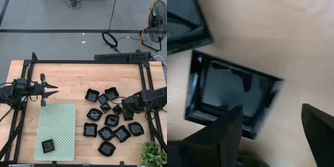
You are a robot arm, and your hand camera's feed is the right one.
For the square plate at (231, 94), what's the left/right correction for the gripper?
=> Estimate: 1.2 in to the left.
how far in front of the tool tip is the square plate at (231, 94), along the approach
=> Roughly 0.6 in.
